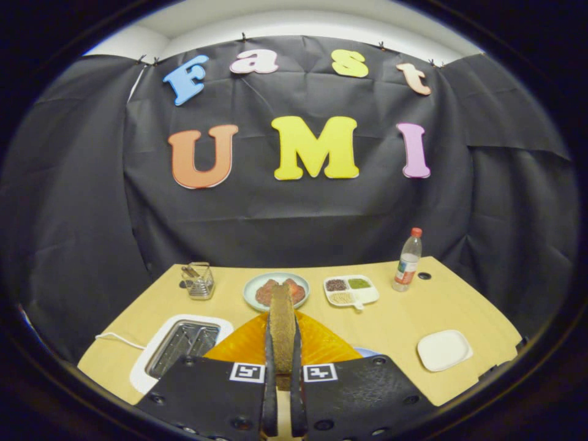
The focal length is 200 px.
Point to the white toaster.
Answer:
(180, 346)

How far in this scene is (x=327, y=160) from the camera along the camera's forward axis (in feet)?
2.552

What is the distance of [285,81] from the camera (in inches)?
26.41

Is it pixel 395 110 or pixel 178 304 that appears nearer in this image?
pixel 178 304

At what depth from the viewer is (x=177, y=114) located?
0.674 metres

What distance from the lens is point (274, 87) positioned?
0.680 metres

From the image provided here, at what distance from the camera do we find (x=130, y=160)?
0.611 meters

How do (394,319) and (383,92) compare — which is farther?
(383,92)

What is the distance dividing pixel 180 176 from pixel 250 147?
33.3cm

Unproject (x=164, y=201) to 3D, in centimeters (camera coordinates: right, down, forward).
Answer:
(-57.3, -10.2, 73.5)

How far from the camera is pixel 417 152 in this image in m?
0.747

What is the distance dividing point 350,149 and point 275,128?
0.329 m

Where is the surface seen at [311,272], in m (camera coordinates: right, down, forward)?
(0.065, 0.219, 0.708)

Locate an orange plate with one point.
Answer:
[320,346]

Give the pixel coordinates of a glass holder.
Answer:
(198, 280)

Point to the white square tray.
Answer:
(443, 348)

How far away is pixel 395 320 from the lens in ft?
1.338

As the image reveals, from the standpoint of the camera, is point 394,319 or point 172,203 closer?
point 394,319

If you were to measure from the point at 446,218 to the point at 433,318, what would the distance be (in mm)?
689

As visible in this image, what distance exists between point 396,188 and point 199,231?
2.962 feet

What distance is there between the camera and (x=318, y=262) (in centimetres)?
86.4

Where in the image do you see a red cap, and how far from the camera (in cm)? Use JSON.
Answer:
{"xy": [416, 233], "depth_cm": 48.5}
